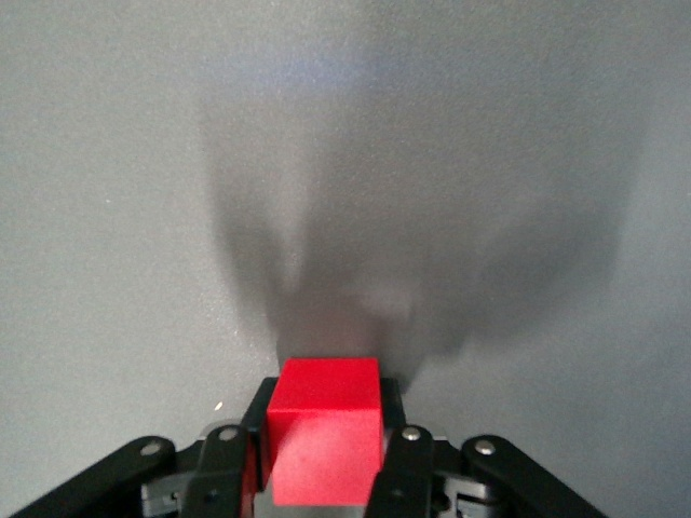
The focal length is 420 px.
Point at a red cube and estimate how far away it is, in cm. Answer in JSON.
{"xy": [325, 407], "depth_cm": 12.7}
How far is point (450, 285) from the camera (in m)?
0.148
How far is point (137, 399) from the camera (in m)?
0.173
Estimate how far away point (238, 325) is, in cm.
15.8
